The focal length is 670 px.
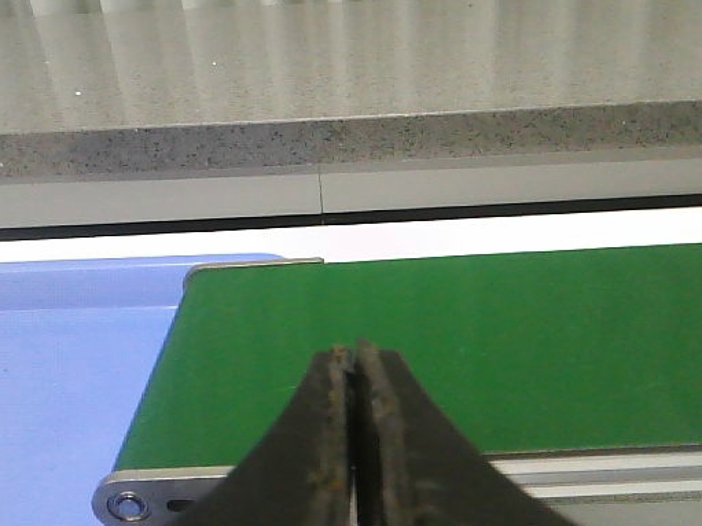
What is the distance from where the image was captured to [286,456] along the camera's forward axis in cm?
8.2

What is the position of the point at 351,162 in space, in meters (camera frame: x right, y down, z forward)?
(0.000, -0.083, 0.552)

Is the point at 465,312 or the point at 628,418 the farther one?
the point at 465,312

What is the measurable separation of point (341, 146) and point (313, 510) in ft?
1.602

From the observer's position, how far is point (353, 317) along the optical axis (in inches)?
13.03

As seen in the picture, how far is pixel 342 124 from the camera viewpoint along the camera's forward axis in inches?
20.94

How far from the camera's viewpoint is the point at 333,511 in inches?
2.80

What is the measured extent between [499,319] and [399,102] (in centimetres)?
28.4

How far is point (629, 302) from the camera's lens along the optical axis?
32.8cm

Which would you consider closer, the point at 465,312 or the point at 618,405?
the point at 618,405

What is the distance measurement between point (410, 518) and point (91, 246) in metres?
0.541

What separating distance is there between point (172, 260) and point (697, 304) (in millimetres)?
323

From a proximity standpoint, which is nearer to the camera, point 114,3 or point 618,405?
point 618,405

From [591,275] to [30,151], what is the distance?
438 millimetres

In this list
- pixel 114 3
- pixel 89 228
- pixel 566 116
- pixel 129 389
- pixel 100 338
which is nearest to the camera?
pixel 129 389

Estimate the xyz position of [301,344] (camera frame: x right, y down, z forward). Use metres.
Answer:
(-0.023, 0.038, 0.317)

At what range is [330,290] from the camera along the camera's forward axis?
0.354 m

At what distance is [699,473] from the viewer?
253mm

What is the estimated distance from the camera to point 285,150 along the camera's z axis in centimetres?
54.5

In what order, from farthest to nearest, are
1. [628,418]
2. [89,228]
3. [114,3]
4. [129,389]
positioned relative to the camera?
[114,3], [89,228], [129,389], [628,418]

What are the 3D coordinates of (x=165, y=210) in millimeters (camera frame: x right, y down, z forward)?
(-159, -45, 578)

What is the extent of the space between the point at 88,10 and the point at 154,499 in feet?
3.035

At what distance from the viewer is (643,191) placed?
0.571m
